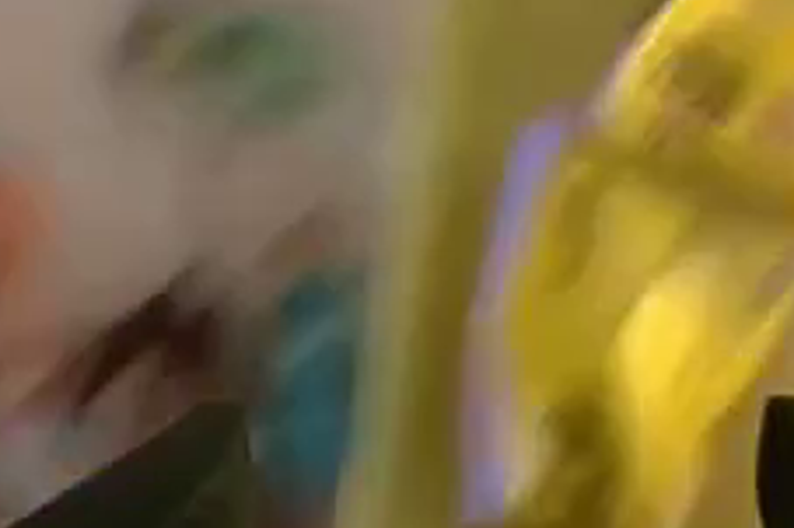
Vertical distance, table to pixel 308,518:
0.7 in.
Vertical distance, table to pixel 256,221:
0.0 in.
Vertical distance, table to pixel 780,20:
1.0 in.
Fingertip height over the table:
5.5 in.
